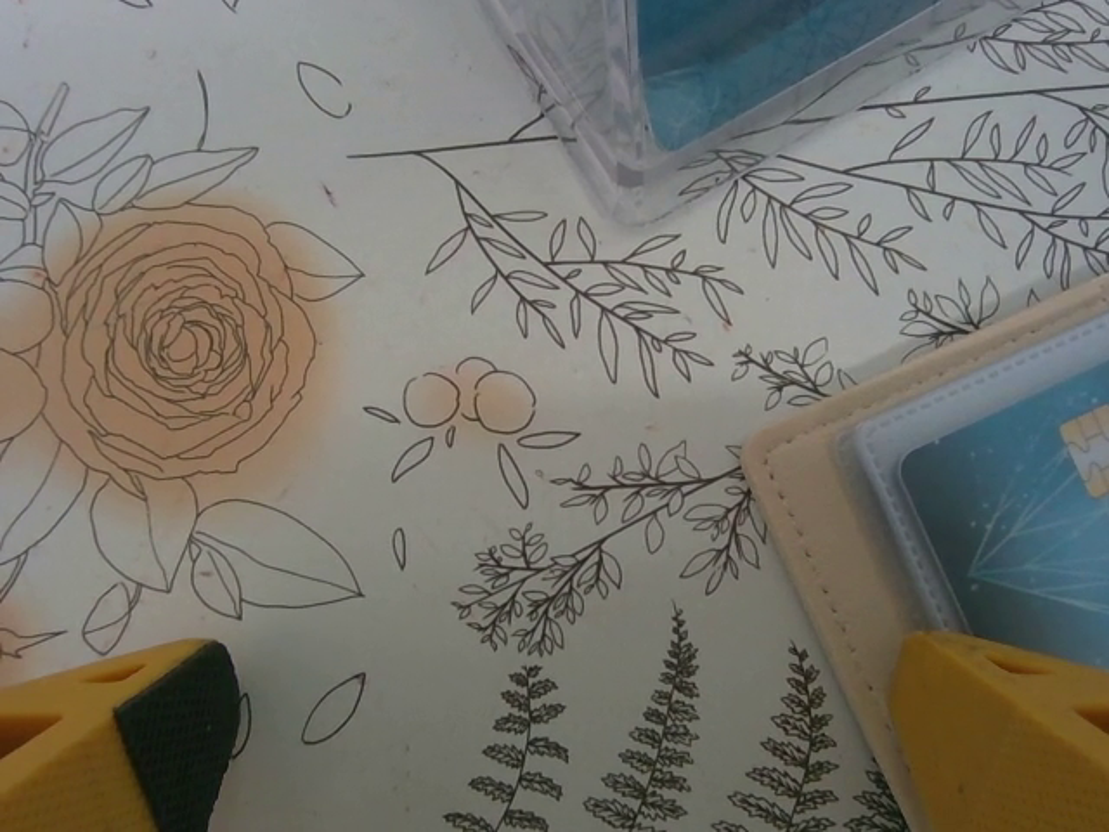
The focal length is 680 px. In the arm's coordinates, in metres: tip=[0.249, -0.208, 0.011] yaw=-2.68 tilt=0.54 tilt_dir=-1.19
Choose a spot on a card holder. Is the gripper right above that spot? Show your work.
Card holder: pixel (837, 510)
Where the gripper would land: (559, 661)
Error right in the image ≈ 0.041 m
Error up in the image ≈ 0.021 m
Image right, in the arm's axes = (cos(yaw), sin(yaw)) = (cos(-2.68), sin(-2.68)) = (-0.895, -0.445)
Image up, in the arm's axes = (-sin(yaw), cos(yaw)) = (0.445, -0.895)
Move = error right × image right + error up × image up = 0.041 × (-0.895, -0.445) + 0.021 × (0.445, -0.895) = (-0.027, -0.037) m
New position = tip + move = (0.249, -0.208) + (-0.027, -0.037) = (0.222, -0.245) m
Length of the move = √((-0.027)² + (-0.037)²) = 0.046 m
Lined up (within 0.02 m)? 0.046 ≥ 0.02, so no
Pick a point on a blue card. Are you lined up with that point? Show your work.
Blue card: pixel (1007, 493)
Where the gripper would land: (559, 661)
Error right in the image ≈ 0.064 m
Error up in the image ≈ 0.023 m
Image right, in the arm's axes = (cos(yaw), sin(yaw)) = (cos(-2.68), sin(-2.68)) = (-0.895, -0.445)
Image up, in the arm's axes = (-sin(yaw), cos(yaw)) = (0.445, -0.895)
Move = error right × image right + error up × image up = 0.064 × (-0.895, -0.445) + 0.023 × (0.445, -0.895) = (-0.047, -0.049) m
New position = tip + move = (0.249, -0.208) + (-0.047, -0.049) = (0.202, -0.257) m
Length of the move = √((-0.047)² + (-0.049)²) = 0.068 m
Lined up (within 0.02 m)? 0.068 ≥ 0.02, so no
